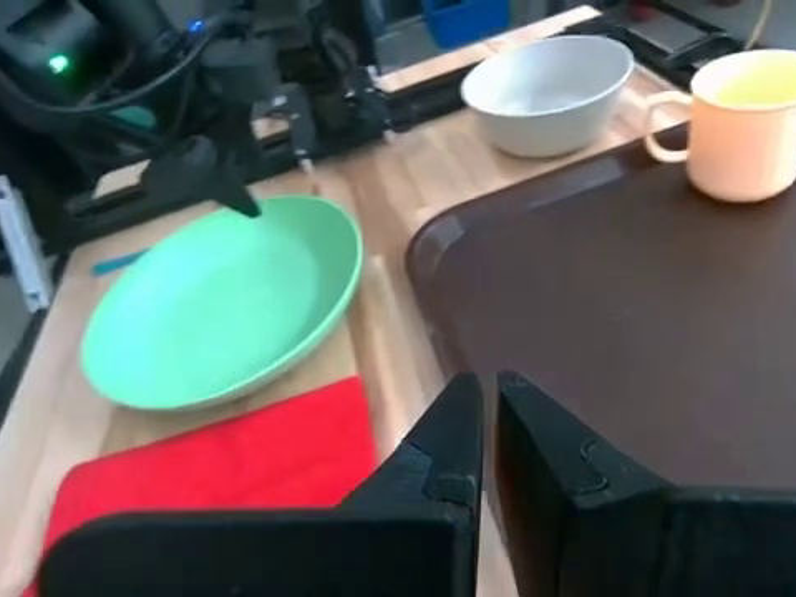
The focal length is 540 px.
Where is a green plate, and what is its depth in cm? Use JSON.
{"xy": [228, 300], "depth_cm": 50.7}
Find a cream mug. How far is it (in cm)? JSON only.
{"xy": [755, 168], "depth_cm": 40.2}
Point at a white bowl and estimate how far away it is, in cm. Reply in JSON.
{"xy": [541, 92], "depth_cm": 61.6}
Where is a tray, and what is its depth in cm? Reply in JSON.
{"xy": [728, 329], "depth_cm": 35.7}
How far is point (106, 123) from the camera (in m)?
0.365
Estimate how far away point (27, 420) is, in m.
0.460
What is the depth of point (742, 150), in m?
0.394
